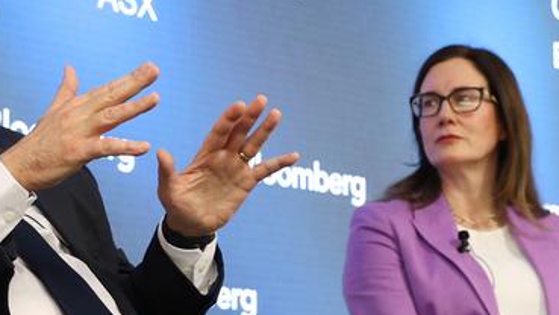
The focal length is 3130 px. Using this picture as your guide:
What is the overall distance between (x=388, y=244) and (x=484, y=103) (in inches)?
23.1

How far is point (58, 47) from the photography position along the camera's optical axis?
28.1ft

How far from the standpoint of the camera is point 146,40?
29.4ft

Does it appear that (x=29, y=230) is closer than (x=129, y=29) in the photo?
Yes

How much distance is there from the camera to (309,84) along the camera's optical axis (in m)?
9.77

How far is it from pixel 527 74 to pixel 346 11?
1048 mm

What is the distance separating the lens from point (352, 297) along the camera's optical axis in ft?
23.8

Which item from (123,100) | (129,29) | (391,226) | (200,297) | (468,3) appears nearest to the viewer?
(123,100)

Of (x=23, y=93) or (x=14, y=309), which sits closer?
(x=14, y=309)

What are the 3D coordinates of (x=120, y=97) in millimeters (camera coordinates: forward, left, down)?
(4774, 243, -91)

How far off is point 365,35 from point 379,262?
9.89ft

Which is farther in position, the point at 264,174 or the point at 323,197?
the point at 323,197

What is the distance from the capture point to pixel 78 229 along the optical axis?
5.81 metres

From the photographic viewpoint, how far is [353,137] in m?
9.94

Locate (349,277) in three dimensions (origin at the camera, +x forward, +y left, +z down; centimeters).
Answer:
(733, -16, 28)

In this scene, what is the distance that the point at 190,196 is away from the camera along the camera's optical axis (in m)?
5.43

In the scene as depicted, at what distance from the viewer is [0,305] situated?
502 centimetres

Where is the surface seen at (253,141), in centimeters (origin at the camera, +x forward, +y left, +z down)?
(528, 4, -3)

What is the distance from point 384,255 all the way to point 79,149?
2.57m

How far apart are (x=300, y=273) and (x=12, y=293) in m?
4.31

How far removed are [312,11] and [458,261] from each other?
2.79 meters

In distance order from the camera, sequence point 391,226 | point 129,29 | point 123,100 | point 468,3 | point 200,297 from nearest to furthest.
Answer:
point 123,100
point 200,297
point 391,226
point 129,29
point 468,3

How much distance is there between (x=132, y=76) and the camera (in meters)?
4.78
